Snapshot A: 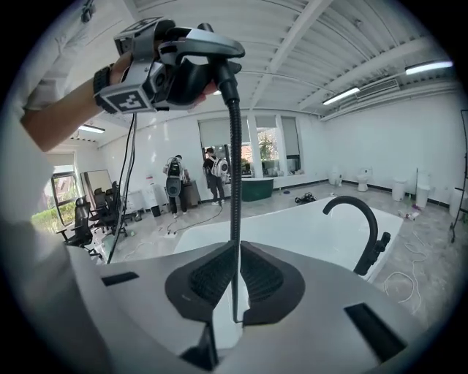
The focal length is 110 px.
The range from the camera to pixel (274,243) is 2.7 feet.
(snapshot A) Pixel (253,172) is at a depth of 11.7 feet.
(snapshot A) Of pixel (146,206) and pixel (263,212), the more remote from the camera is pixel (146,206).
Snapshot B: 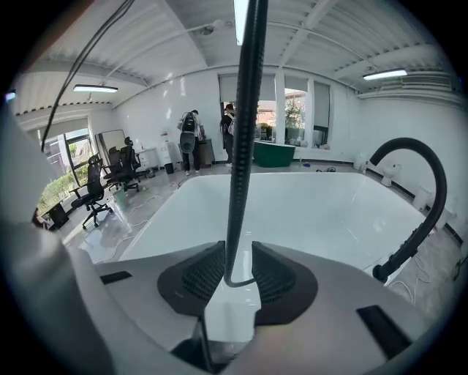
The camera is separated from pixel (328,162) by 10.0 feet.
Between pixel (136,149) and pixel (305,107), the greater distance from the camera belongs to pixel (136,149).
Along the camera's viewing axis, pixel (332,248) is 2.0 feet out.
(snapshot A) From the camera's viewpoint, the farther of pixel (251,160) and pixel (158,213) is pixel (251,160).
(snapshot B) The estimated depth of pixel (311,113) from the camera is 8.1 feet.
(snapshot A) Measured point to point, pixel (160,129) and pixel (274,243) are 13.1 feet apart.
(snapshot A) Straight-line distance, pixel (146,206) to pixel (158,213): 3.0 feet.
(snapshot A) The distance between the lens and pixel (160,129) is 9.0 feet.
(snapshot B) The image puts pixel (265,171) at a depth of 8.1 feet.
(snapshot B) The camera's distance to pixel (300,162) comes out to 9.8 feet.
